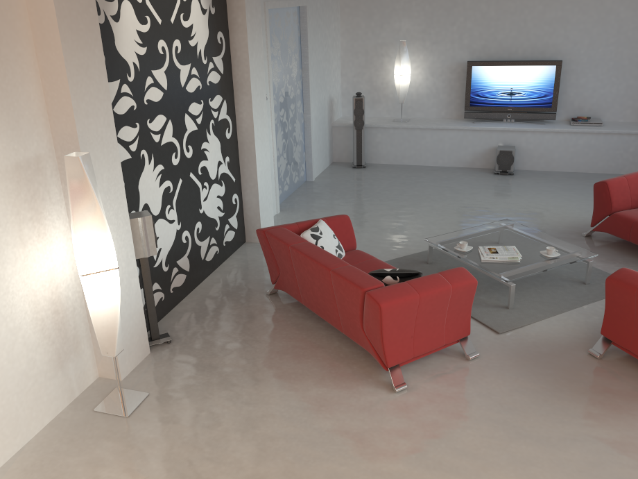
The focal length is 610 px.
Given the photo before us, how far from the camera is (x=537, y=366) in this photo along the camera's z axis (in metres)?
4.57

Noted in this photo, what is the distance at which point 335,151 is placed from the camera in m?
10.3

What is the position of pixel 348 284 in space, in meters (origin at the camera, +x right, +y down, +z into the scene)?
(0.21, 0.32, 4.34)

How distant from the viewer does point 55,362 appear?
13.5 ft

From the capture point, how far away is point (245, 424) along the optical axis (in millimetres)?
4030

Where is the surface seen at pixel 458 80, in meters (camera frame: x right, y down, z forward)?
(2.21, -2.52, 9.88)

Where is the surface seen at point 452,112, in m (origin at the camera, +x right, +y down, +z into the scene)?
(2.17, -2.06, 10.09)

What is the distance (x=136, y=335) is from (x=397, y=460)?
7.22 feet

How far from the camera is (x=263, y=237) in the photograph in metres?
5.35

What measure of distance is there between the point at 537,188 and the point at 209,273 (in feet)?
16.0

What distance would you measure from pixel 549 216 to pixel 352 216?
2391 mm

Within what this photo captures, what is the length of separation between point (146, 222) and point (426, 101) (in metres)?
6.67

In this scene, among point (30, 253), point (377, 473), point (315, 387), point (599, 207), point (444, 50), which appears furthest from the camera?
point (444, 50)

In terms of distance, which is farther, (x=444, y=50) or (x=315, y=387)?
(x=444, y=50)

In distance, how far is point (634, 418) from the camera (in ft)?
13.1

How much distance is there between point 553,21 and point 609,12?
2.48ft

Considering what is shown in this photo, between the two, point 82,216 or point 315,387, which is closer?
point 82,216

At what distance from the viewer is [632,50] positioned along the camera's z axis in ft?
29.6

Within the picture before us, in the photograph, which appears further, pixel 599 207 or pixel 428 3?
pixel 428 3

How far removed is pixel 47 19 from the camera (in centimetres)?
363

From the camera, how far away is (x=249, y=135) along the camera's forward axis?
6576 mm

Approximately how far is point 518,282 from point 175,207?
3.27 meters

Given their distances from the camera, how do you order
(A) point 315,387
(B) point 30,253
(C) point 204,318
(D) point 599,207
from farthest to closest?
(D) point 599,207, (C) point 204,318, (A) point 315,387, (B) point 30,253
